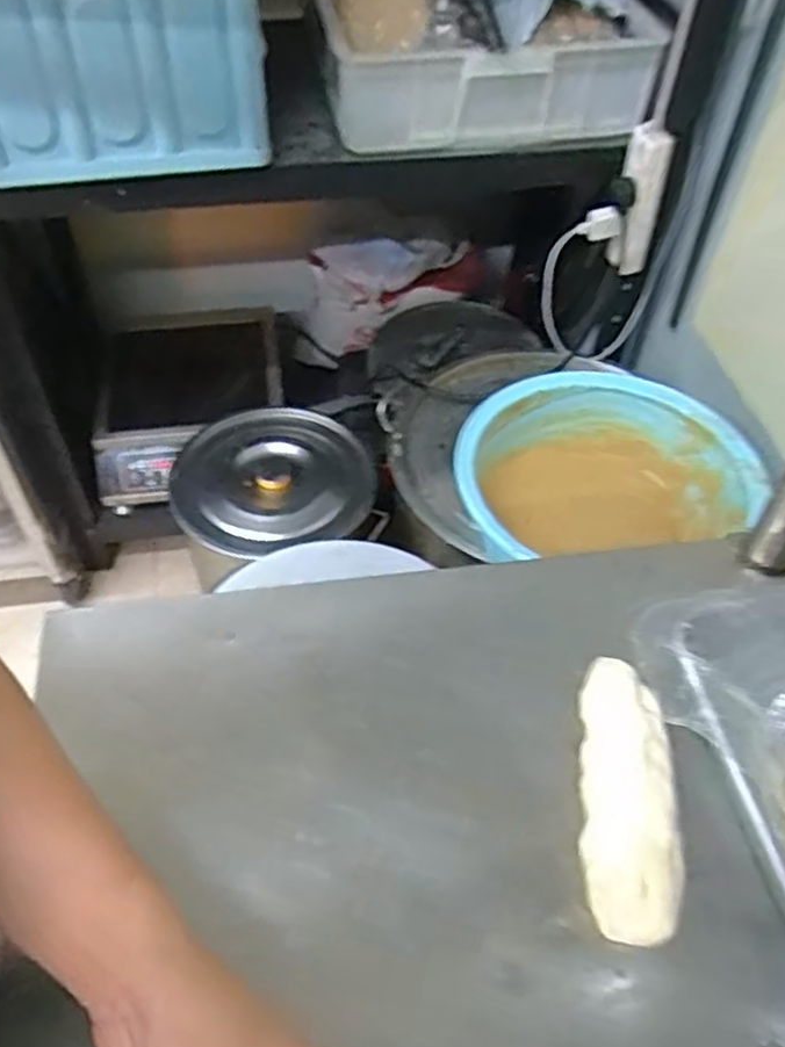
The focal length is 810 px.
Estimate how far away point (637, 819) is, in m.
0.457
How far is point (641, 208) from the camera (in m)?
1.100
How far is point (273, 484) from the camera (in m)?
1.243
